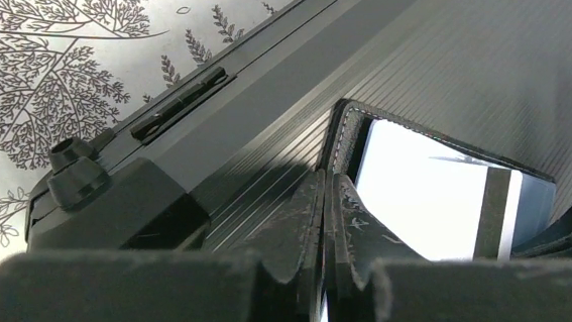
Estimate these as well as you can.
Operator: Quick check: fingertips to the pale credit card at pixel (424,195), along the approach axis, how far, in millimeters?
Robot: Approximately 9 millimeters.
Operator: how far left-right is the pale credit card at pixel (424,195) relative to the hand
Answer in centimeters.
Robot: Right by 3.8 centimeters.
